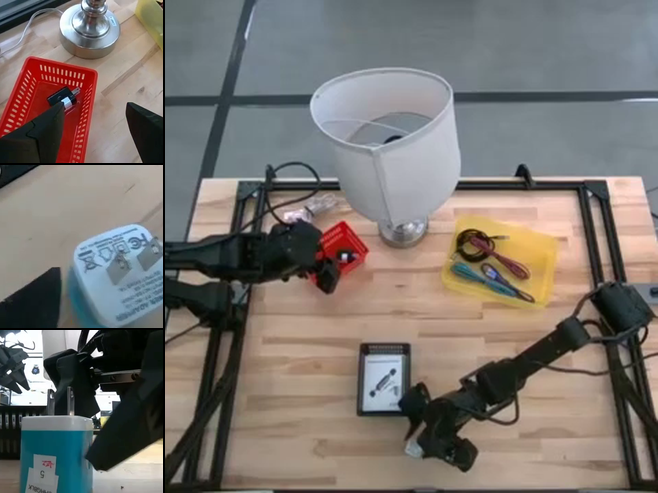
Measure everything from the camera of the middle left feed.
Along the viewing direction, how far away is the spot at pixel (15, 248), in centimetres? Depth: 13.2 cm.
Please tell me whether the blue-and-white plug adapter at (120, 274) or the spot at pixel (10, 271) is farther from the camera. Farther: the spot at pixel (10, 271)
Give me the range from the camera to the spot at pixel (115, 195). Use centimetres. Depth: 15.3 cm.
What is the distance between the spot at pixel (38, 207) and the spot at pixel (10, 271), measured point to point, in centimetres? It comes to 3.9 cm.
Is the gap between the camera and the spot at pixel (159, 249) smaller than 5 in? yes
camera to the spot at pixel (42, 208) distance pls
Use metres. Maybe 0.144 m.
